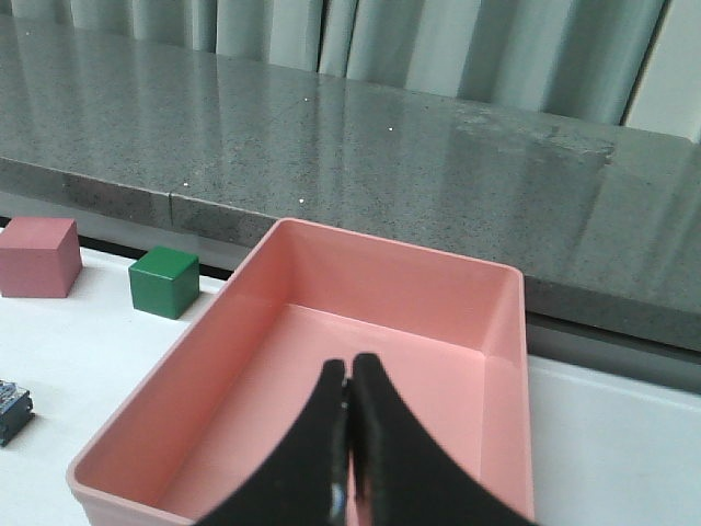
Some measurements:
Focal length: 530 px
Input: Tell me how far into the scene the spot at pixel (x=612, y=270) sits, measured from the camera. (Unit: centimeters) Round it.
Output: 52
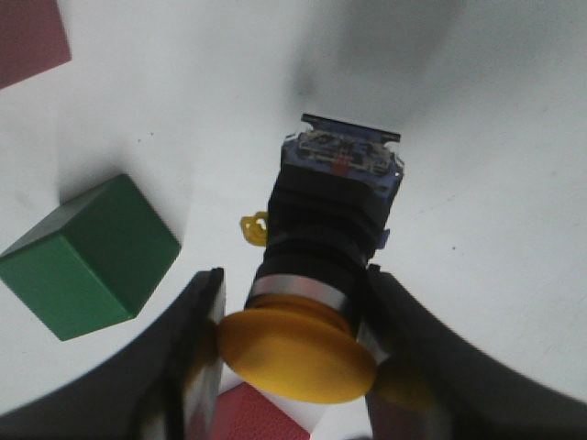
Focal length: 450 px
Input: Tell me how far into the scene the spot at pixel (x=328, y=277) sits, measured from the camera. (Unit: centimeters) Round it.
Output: 10
